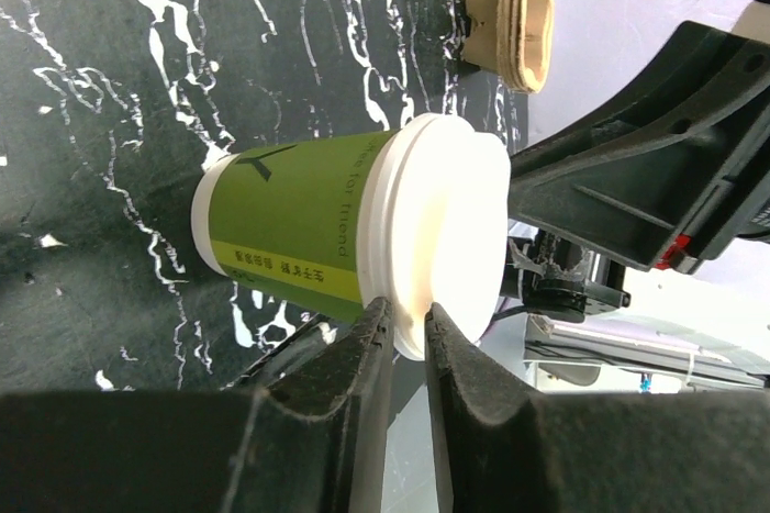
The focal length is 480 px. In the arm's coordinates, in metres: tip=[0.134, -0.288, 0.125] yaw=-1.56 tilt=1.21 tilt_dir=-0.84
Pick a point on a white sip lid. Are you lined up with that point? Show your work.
White sip lid: pixel (434, 197)
Spot straight below the gripper: (332, 297)
Offset right in the picture ≈ 0.015 m
Offset up in the picture ≈ 0.035 m
Picture right, in the arm's axes = (cos(yaw), sin(yaw)) = (cos(-1.56), sin(-1.56)) = (0.011, -1.000)
Picture up, in the arm's axes = (-sin(yaw), cos(yaw)) = (1.000, 0.011)
Move = offset right · picture right + offset up · picture up = 0.015 · (0.011, -1.000) + 0.035 · (1.000, 0.011) = (0.035, -0.015) m
New position = tip + move = (0.134, -0.288) + (0.035, -0.015) = (0.169, -0.303) m
Length of the move = √(0.035² + (-0.015)²) = 0.038 m
Lined up (within 0.02 m)? 0.038 ≥ 0.02, so no
